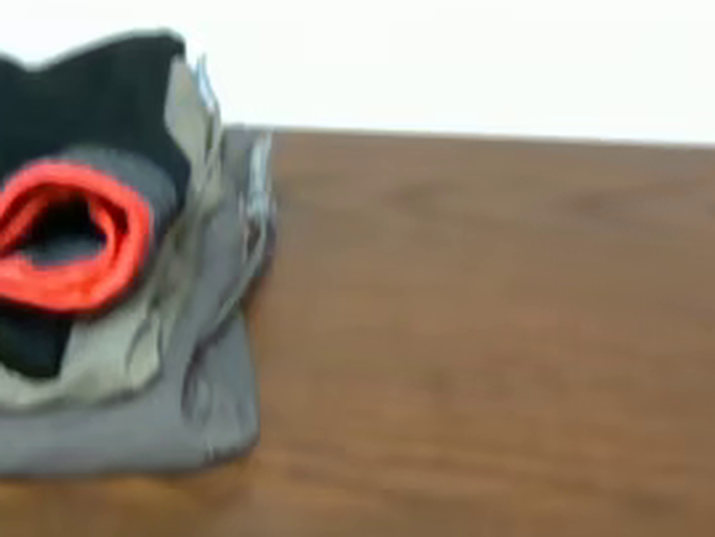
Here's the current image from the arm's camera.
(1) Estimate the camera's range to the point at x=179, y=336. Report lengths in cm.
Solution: The point at x=179, y=336 sits about 30.9 centimetres away.
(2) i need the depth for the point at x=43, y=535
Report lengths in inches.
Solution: It's 11.6 inches away.
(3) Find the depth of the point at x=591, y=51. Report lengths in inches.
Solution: Around 23.2 inches.
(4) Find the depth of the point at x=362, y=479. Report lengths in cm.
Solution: I'd estimate 32.5 centimetres.
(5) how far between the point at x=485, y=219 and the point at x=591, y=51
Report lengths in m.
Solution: Straight line: 0.166 metres.
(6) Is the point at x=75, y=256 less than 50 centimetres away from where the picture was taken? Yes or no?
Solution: yes
